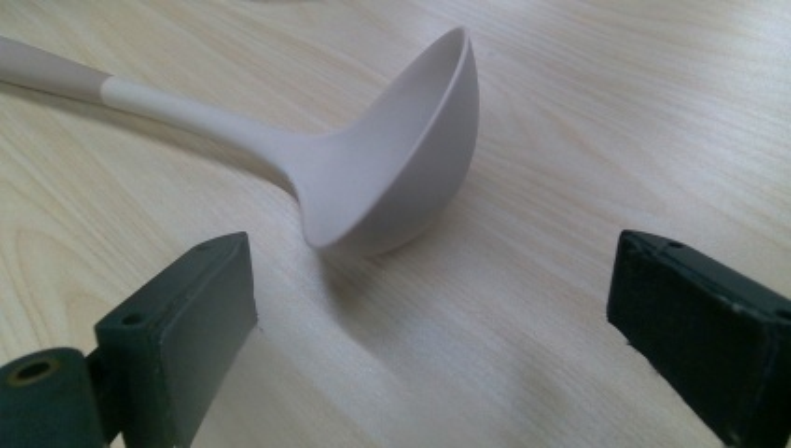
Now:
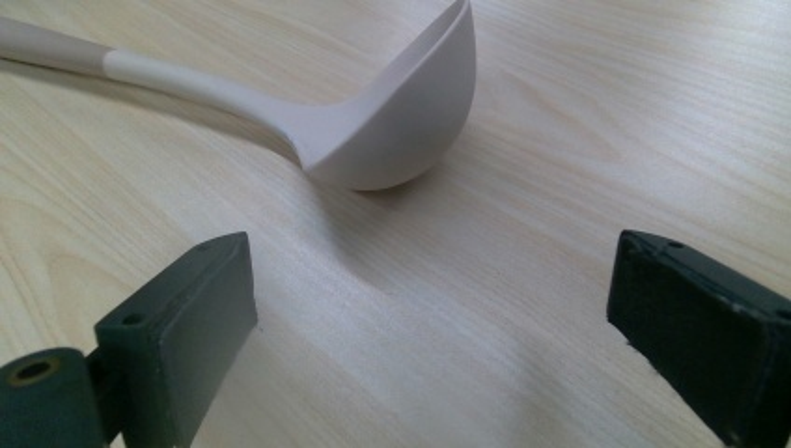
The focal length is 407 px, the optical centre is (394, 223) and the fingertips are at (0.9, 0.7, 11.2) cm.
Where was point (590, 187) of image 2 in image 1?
[603, 225]
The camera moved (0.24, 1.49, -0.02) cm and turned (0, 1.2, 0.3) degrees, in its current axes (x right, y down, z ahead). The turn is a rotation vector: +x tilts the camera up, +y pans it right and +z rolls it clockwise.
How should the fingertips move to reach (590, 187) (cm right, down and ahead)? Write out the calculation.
Match in image 1: (603, 225)
Lens distortion: small
Corrected for the turn = (603, 225) rotated by (0, -1.2, -0.3) degrees = (592, 224)
Parallax in y = 224 - 187 = 37 px
Pixels from centre = 224 - 223 = 1 px
Depth = (focal length * move down - pixels from centre * move ahead) / parallax = (407 * 1.49 - 1 * (-0.02)) / 37 = (606.43 - (-0.02)) / 37 = 606.45 / 37 = 16.4 cm
Right of the camera = (x - centre x) * depth / focal length = (590 - 394) * 16.4 / 407 = 7.9 cm
Down from the camera = (y - centre y) * depth / focal length = (187 - 223) * 16.4 / 407 = -1.5 cm
Offset = (right, down, depth) - fingertips = (7.9, -1.5, 16.4) - (0.9, 0.7, 11.2) = (7.0, -2.2, 5.2) cm
Between the fingers? no
